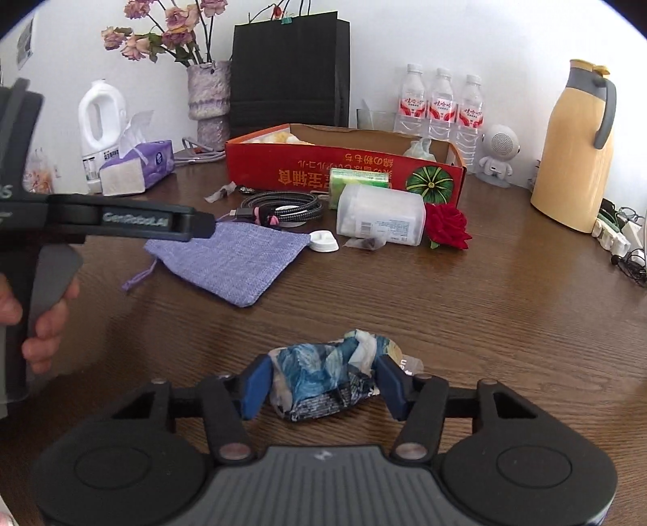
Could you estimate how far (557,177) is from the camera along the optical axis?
37.1 centimetres

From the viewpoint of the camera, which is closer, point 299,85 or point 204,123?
point 299,85

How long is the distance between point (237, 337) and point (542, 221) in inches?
19.15

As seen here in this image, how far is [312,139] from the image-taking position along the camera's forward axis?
0.56 metres

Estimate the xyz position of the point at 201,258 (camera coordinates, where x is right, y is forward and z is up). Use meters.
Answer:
(-0.109, 0.250, 0.029)

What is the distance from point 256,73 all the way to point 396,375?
0.67 metres

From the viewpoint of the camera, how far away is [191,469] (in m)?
0.05

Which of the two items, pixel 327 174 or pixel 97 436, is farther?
pixel 327 174

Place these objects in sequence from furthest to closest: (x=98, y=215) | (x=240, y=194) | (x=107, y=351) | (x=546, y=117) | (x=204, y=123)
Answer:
(x=204, y=123)
(x=546, y=117)
(x=240, y=194)
(x=107, y=351)
(x=98, y=215)

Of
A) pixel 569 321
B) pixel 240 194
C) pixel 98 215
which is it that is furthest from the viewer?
pixel 240 194

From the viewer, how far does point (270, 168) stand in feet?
1.27

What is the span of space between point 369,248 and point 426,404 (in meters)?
0.21

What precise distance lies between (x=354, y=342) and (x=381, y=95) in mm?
640

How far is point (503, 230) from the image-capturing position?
343mm

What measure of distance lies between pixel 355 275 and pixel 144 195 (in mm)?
401

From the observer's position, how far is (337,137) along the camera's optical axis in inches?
21.23

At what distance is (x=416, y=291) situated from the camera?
23.4 cm

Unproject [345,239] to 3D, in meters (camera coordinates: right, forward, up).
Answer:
(0.020, 0.297, 0.052)

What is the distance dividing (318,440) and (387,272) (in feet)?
0.53

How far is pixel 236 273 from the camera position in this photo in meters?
0.23

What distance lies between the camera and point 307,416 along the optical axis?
0.419 feet

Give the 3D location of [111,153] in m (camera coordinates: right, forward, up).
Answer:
(-0.424, 0.441, 0.276)

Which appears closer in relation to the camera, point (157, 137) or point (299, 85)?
point (299, 85)
